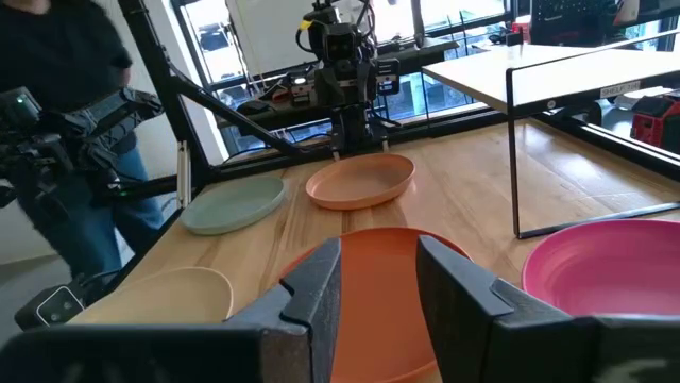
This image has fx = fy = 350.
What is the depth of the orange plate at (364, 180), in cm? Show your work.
True size ≈ 18.4 cm
Opposite edges: (308, 193), (414, 171)
Apparent size = √((414 − 308)² + (193 − 171)²) = 108 px
Depth = focal length × true size ÷ apparent size = 350 × 18.4 ÷ 108 = 59.6 cm
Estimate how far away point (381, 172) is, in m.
0.626
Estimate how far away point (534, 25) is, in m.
2.093
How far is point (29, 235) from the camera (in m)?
2.626
